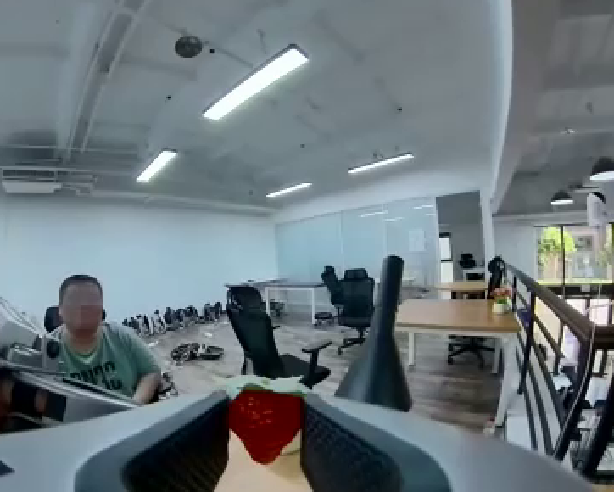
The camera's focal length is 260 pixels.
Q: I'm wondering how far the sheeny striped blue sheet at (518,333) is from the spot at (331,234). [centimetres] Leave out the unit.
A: Sheeny striped blue sheet not visible.
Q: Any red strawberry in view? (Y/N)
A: Y.
